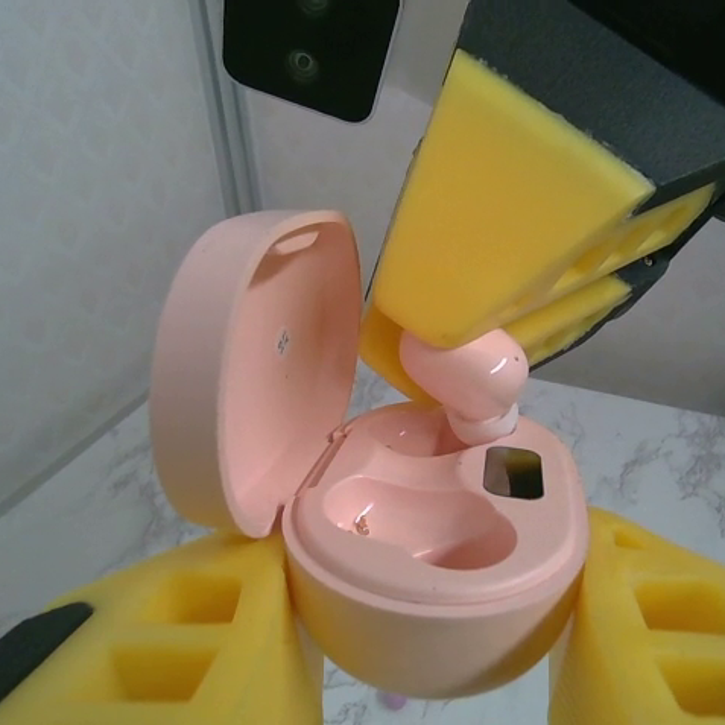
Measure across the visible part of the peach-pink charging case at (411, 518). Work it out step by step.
True size ~ 6.6 cm
Opposite edges: (176, 276), (543, 655)
Size in the image = sqrt((543 - 176)**2 + (655 - 276)**2) = 528 px
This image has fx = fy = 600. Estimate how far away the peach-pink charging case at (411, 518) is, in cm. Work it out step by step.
Depth = focal length * true size / size in the image = 600 * 6.6 / 528 = 7.5 cm
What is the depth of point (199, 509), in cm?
7.6
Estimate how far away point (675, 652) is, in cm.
6.2
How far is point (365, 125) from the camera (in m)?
0.696
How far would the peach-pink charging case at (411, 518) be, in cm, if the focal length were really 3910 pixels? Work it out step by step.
Depth = focal length * true size / size in the image = 3910 * 6.6 / 528 = 48.9 cm
